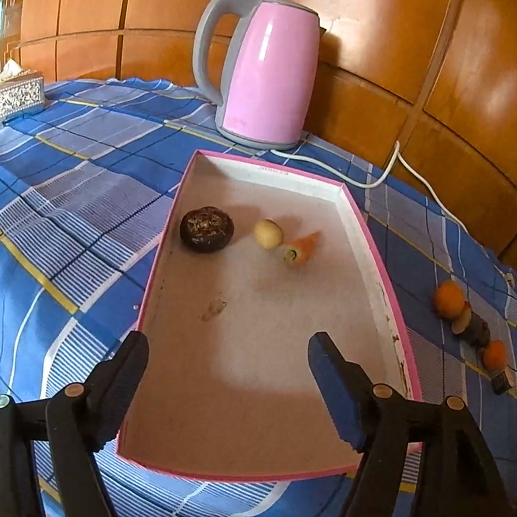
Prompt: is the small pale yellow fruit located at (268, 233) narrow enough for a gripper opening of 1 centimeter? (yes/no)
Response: No.

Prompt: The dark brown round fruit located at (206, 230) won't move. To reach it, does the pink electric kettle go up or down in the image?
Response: down

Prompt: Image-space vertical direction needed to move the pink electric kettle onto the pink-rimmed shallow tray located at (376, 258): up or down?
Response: down

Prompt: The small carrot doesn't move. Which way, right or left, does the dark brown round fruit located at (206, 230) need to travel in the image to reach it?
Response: right

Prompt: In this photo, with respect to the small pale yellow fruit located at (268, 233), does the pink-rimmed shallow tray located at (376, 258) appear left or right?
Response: right

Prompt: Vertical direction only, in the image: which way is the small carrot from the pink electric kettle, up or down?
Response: down

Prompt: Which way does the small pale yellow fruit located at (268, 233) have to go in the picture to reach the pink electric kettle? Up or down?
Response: up

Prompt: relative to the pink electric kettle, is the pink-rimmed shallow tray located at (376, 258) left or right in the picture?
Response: right

